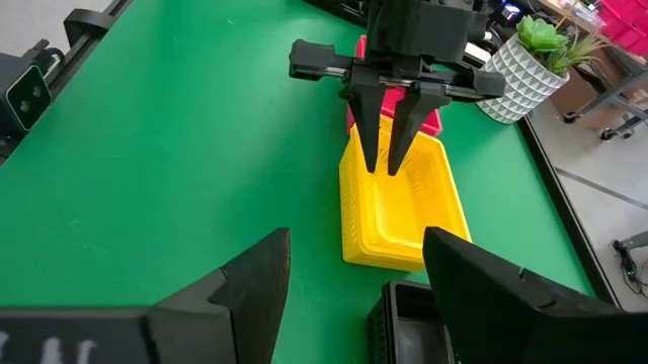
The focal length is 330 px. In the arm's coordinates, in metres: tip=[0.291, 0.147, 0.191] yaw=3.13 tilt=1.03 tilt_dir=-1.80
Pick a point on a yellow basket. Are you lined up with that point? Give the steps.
Yellow basket: at (399, 203)
Where the gripper would land, going straight down: (256, 344)
Offset right in the image ≈ 0.149 m
Offset up in the image ≈ 0.164 m
Image right, in the arm's axes = (cos(yaw), sin(yaw)) = (cos(3.13), sin(3.13)) = (-1.000, 0.012)
Image up, in the arm's axes = (-sin(yaw), cos(yaw)) = (-0.012, -1.000)
Move = offset right × image right + offset up × image up = 0.149 × (-1.000, 0.012) + 0.164 × (-0.012, -1.000) = (-0.151, -0.162) m
New position = tip + move = (0.291, 0.147) + (-0.151, -0.162) = (0.140, -0.015) m
Length of the move = √((-0.151)² + (-0.162)²) = 0.221 m
Lined up (within 0.02 m)? 0.221 ≥ 0.02, so no
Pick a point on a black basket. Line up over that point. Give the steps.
Black basket: at (417, 342)
Where the gripper would land, going straight down: (256, 344)
Offset right in the image ≈ 0.149 m
Offset up in the image ≈ 0.013 m
Image right, in the arm's axes = (cos(yaw), sin(yaw)) = (cos(3.13), sin(3.13)) = (-1.000, 0.012)
Image up, in the arm's axes = (-sin(yaw), cos(yaw)) = (-0.012, -1.000)
Move = offset right × image right + offset up × image up = 0.149 × (-1.000, 0.012) + 0.013 × (-0.012, -1.000) = (-0.149, -0.011) m
New position = tip + move = (0.291, 0.147) + (-0.149, -0.011) = (0.142, 0.136) m
Length of the move = √((-0.149)² + (-0.011)²) = 0.149 m
Lined up before the move (within 0.02 m)? 0.149 ≥ 0.02, so no
